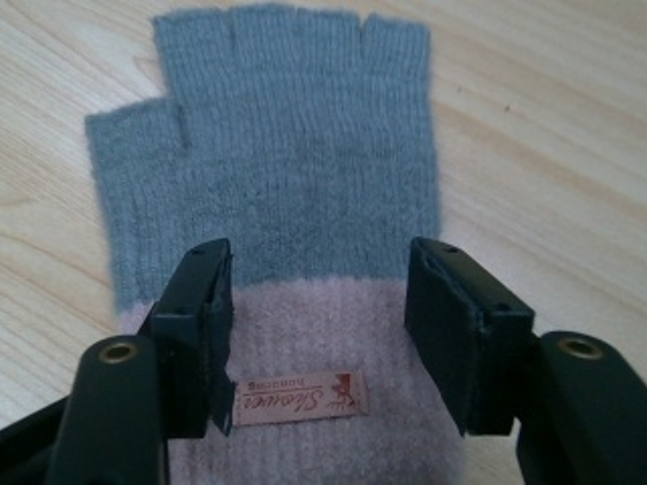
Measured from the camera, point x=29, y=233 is 0.13m away.
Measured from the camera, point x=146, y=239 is 0.13m away.
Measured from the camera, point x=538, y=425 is 0.07m away.
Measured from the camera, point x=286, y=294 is 0.11m away.
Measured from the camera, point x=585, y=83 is 0.18m away.
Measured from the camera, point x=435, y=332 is 0.09m away.
